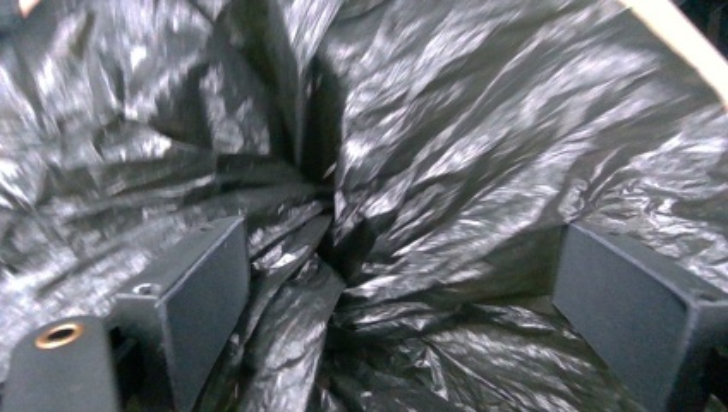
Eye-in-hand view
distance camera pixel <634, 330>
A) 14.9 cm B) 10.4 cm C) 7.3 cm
C
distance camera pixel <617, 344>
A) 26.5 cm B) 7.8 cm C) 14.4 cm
B
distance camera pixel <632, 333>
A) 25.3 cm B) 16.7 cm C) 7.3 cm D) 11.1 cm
C
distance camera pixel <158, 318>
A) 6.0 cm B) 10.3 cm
A
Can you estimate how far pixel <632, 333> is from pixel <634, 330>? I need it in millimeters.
1 mm
